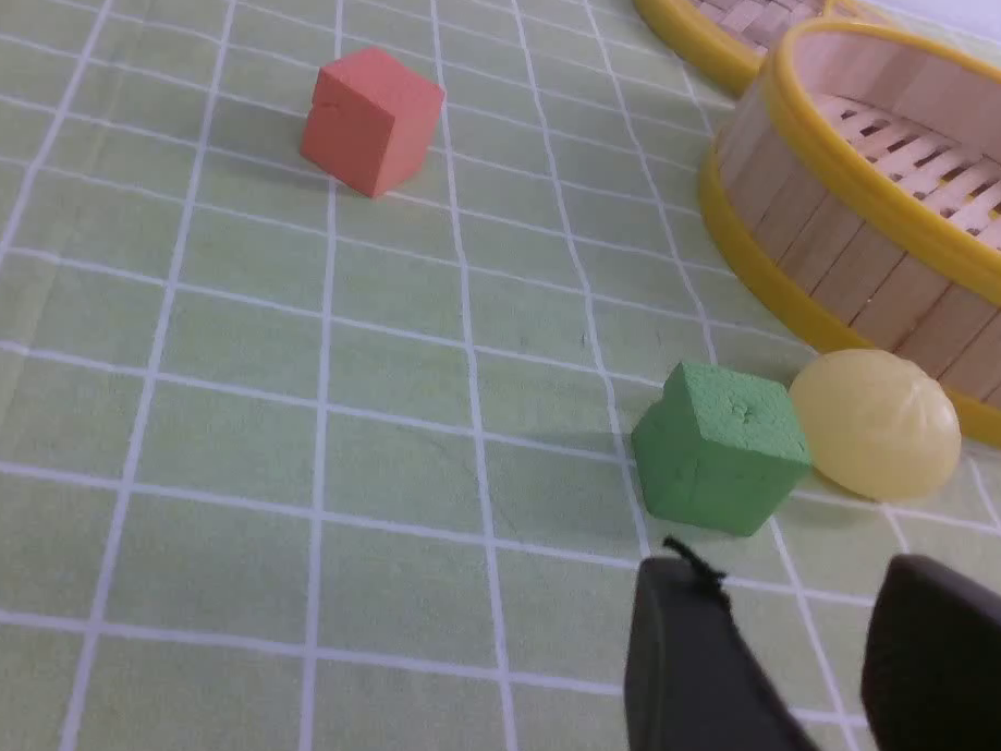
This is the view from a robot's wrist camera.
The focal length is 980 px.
width (the green cube at [721, 447]): 52 mm
depth to the green cube at [721, 447]: 266 mm
